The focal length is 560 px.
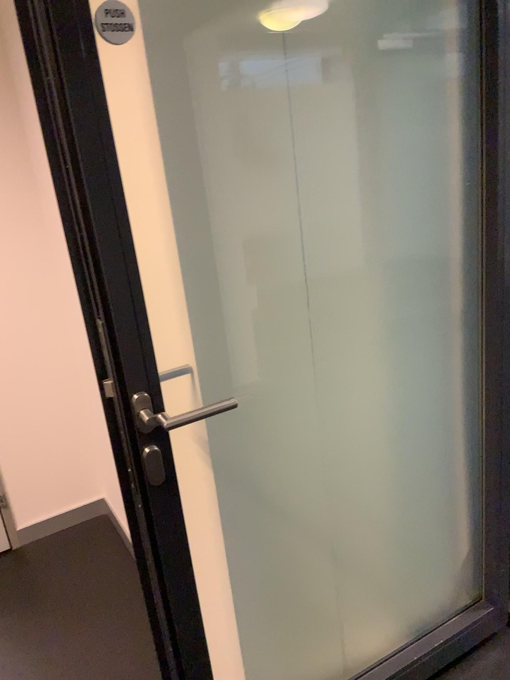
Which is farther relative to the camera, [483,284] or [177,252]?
[483,284]

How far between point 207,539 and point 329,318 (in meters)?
0.57

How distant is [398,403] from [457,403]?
0.21 metres

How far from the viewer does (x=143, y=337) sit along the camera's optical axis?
0.93 m

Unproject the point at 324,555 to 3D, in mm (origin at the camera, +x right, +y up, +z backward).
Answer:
(174, -550, -1395)

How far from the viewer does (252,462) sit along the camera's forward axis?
4.06 ft

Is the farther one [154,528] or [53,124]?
[154,528]

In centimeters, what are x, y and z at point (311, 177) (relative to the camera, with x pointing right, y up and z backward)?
(12, 32, -116)

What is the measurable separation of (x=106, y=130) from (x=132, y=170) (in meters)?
0.25

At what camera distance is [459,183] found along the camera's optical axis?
1.36 metres

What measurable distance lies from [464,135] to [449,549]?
3.73ft

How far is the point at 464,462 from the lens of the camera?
1598 millimetres

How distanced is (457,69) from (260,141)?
52 cm

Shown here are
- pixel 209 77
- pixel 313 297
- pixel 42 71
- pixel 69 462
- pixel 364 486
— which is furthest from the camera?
pixel 69 462

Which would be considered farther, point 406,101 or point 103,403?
point 406,101

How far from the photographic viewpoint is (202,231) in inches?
42.1

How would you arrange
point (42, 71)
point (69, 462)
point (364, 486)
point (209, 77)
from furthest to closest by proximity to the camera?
1. point (69, 462)
2. point (364, 486)
3. point (209, 77)
4. point (42, 71)

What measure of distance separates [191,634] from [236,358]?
55cm

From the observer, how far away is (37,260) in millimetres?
2193

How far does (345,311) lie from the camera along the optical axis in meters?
1.29

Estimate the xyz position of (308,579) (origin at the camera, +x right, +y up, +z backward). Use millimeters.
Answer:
(133, -604, -1384)

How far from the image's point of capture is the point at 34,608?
2.05 metres

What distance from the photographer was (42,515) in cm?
248
